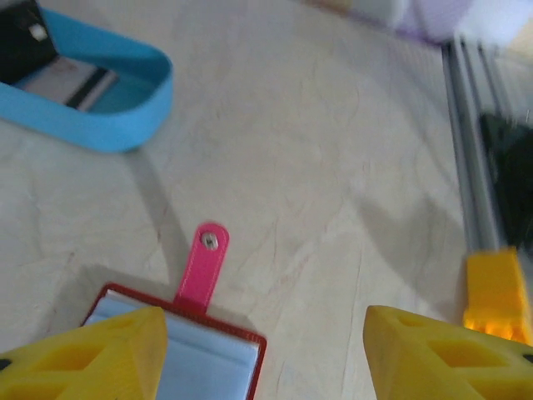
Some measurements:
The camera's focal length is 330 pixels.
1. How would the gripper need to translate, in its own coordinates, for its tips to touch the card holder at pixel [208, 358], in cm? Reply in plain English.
3.0 centimeters to the left, 8.4 centimeters down and 5.5 centimeters forward.
